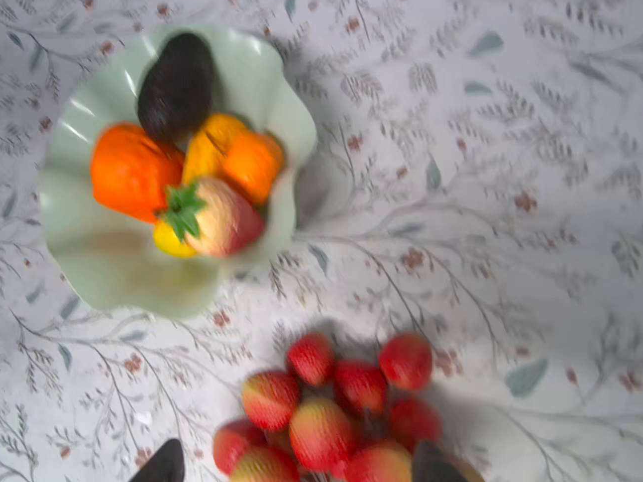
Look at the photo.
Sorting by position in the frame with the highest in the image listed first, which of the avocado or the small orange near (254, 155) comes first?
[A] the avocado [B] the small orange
A
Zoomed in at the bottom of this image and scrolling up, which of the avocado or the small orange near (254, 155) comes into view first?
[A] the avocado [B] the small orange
B
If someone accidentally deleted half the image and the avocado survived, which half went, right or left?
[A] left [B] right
B
